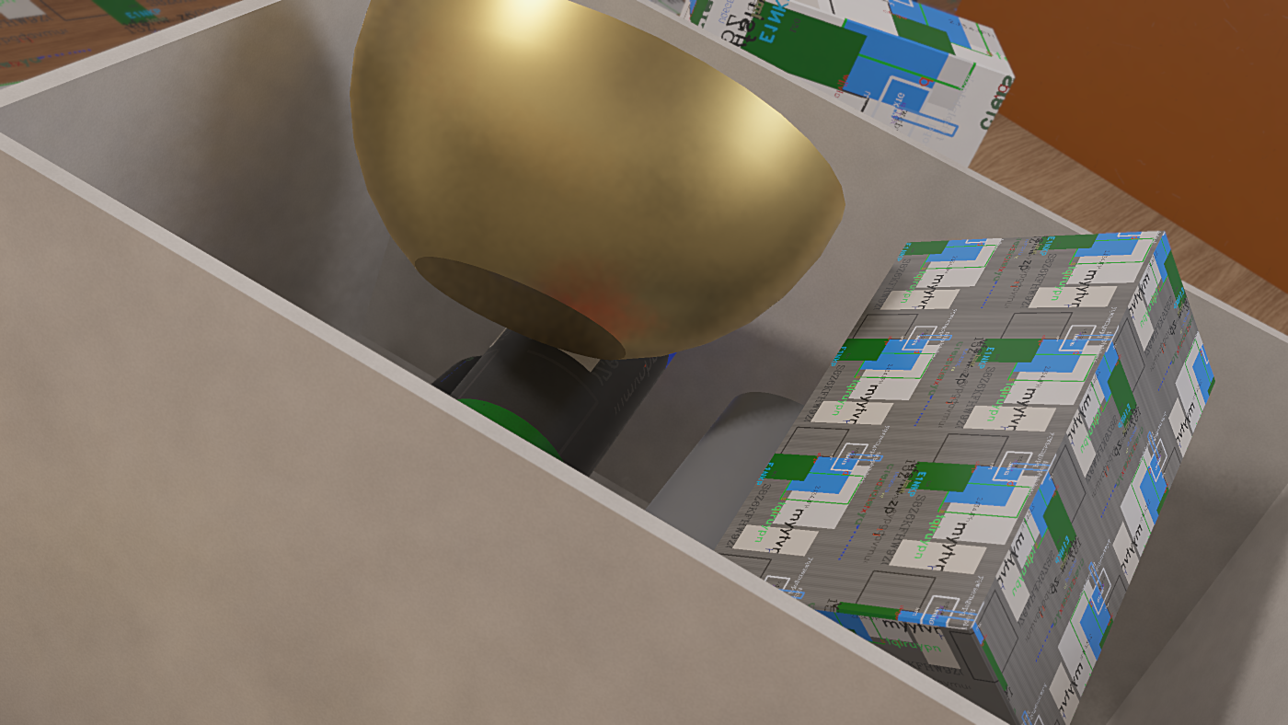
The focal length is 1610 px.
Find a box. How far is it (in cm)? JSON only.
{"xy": [988, 461], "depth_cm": 46.4}
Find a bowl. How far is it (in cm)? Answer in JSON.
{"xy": [581, 175], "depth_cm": 48.0}
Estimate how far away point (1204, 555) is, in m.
0.652
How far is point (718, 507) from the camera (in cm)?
52.3
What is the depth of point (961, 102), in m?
0.793
